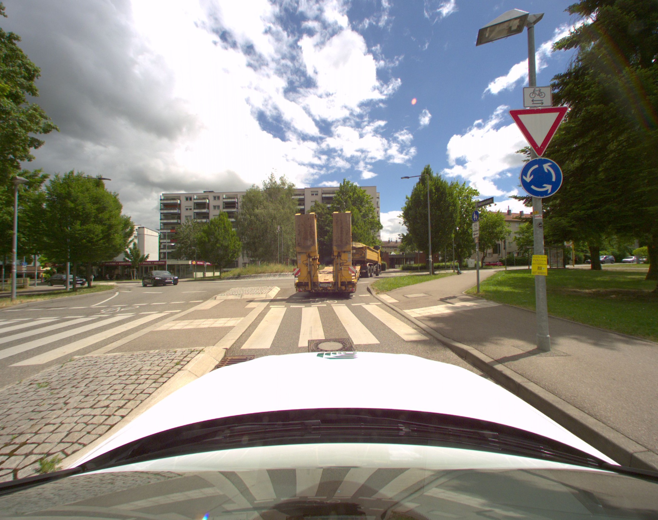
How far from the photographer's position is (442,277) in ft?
59.5

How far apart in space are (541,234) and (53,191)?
23598 millimetres

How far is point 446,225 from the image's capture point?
21258 millimetres

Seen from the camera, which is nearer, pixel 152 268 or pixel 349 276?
pixel 349 276

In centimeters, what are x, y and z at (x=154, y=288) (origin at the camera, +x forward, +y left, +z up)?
(1925, 1401, -230)

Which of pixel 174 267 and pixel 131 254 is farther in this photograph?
pixel 174 267

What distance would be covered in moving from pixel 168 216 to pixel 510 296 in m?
85.1

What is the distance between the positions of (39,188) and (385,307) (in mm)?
19409

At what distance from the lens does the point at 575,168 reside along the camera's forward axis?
3539mm

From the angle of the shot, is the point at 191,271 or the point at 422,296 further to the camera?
the point at 191,271

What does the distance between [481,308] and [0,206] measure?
1005 inches

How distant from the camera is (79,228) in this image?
13887 mm

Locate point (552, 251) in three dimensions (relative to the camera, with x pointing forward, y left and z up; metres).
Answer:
(27.78, -24.74, 0.75)

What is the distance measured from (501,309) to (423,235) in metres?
16.5

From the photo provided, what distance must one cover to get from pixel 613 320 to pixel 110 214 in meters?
22.8

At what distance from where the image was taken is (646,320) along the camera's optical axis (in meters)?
4.67

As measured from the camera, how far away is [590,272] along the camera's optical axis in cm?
1974

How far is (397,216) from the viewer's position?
160 feet

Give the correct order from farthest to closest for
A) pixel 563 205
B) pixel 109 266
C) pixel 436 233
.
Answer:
pixel 109 266 → pixel 436 233 → pixel 563 205

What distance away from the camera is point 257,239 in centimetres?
4983

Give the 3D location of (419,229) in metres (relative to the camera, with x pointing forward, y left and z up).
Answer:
(21.87, -7.65, 2.51)

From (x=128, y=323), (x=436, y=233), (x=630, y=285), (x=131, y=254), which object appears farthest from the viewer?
(x=131, y=254)

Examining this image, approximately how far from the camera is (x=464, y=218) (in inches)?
1711
